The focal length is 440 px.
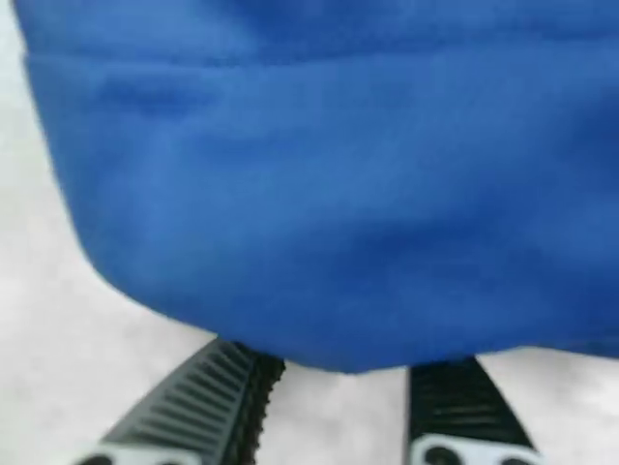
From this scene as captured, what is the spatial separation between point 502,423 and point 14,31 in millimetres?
137

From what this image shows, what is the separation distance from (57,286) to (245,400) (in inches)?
2.78

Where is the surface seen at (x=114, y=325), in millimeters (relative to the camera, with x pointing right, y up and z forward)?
(-58, -27, 130)

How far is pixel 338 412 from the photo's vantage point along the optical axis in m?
0.14

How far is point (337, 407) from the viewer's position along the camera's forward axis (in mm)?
137

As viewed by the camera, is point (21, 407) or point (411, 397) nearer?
point (411, 397)

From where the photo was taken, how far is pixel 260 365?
4.11 inches

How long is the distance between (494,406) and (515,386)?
0.165 feet

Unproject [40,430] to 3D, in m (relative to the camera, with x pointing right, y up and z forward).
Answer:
(-0.089, -0.065, 0.144)

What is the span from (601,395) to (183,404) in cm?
12.0

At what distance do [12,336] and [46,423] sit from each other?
33 mm

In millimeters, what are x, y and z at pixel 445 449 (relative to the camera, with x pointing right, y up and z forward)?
(23, -36, 73)

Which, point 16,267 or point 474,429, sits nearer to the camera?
point 474,429

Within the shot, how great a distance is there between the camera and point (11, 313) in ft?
0.42

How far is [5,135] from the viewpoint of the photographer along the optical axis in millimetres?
112

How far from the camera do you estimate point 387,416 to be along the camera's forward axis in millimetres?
137

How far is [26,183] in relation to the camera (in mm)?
116

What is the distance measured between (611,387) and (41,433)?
0.18 metres

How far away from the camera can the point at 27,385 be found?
0.14 metres

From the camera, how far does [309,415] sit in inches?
5.45

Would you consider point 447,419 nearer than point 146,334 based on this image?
Yes
